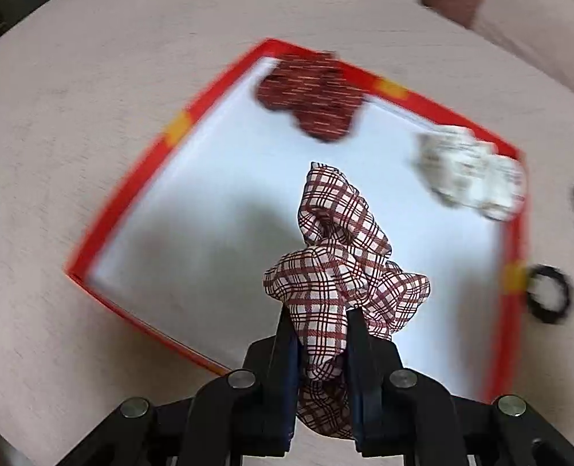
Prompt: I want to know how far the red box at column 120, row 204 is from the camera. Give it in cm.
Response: The red box at column 120, row 204 sits about 20.9 cm away.

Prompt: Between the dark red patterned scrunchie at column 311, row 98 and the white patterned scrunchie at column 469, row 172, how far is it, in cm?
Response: roughly 13.1 cm

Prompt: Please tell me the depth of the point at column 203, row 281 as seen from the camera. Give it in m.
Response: Roughly 0.211 m.

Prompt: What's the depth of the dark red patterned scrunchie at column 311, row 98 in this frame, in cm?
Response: 25.6 cm or so.

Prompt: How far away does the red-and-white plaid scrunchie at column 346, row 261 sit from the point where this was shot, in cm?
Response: It's roughly 12.4 cm from the lens.

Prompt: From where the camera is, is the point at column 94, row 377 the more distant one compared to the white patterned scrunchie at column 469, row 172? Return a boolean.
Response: false

